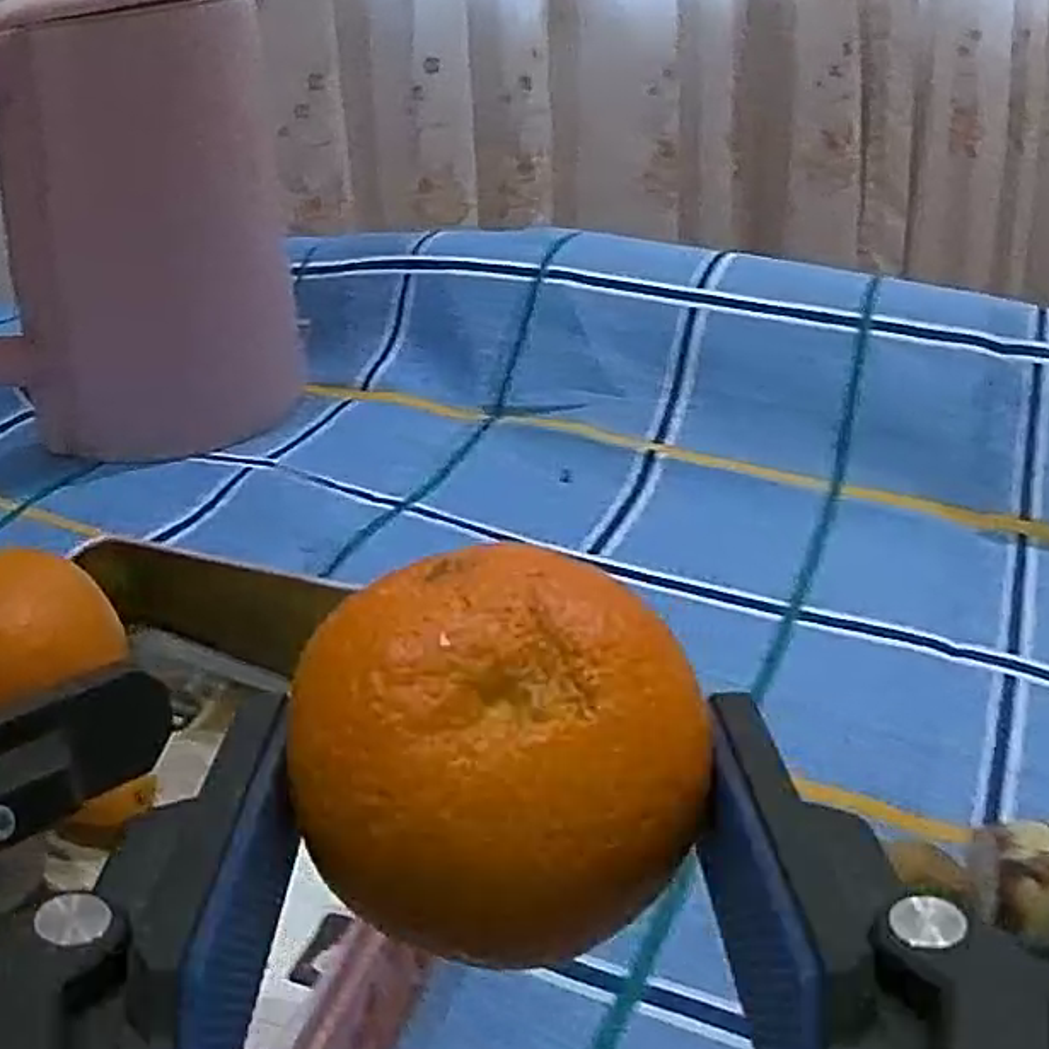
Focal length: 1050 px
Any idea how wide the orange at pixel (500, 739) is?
1.7 in

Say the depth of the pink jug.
15.7 in

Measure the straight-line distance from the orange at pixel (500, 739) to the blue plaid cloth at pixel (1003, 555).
12.9 in

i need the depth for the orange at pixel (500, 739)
3.7 in

